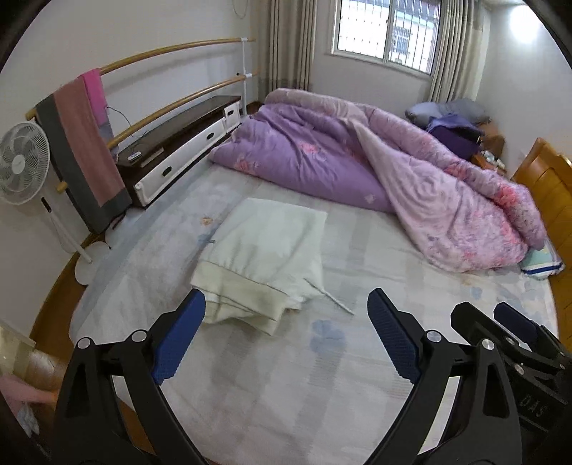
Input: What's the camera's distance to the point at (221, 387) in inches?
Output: about 14.9in
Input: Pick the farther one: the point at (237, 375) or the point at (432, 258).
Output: the point at (432, 258)
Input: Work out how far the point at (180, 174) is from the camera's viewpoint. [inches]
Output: about 62.2in
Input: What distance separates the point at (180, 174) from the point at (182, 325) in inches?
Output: about 69.0in
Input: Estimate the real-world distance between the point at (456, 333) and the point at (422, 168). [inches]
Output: about 24.5in
